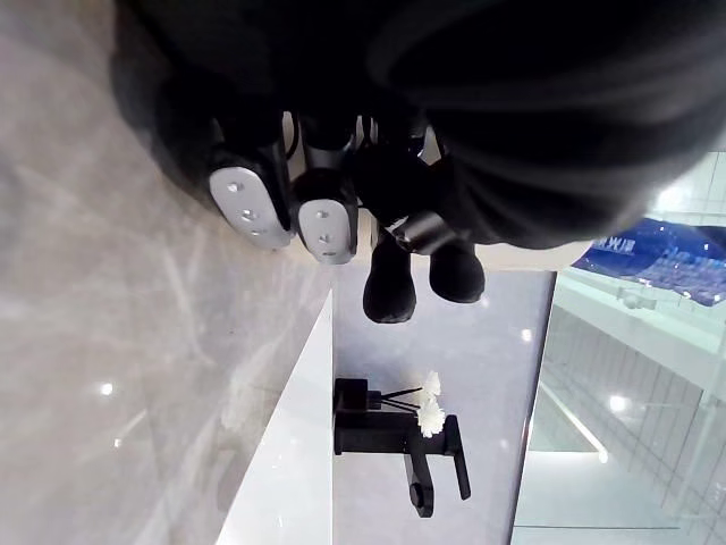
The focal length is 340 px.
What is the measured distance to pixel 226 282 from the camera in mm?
107

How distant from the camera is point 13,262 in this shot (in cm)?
4.4

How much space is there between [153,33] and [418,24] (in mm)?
52

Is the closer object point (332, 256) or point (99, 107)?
point (99, 107)

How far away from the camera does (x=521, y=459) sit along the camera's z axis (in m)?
0.550

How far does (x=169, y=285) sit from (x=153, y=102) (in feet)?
0.129

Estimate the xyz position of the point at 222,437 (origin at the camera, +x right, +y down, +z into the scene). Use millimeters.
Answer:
(-50, 50, 112)

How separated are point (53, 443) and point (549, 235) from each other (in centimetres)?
8.8

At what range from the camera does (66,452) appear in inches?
2.07

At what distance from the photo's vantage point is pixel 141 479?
0.072m

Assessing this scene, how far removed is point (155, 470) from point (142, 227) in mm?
54

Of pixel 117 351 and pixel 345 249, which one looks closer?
pixel 117 351

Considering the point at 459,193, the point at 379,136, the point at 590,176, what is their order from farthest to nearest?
the point at 379,136
the point at 459,193
the point at 590,176

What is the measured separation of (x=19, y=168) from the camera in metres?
0.045

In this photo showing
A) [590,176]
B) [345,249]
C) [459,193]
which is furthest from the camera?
[345,249]

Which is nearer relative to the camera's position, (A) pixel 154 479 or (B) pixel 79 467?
(B) pixel 79 467

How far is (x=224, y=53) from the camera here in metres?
0.062

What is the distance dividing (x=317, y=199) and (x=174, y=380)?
0.057m

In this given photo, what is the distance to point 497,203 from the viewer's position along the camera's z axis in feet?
0.209

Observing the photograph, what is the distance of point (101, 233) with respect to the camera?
6.1 cm

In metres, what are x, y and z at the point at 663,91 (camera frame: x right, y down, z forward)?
(0.036, -0.024, 0.042)

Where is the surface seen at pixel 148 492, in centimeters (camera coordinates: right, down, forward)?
(-4.9, 4.5, 7.5)
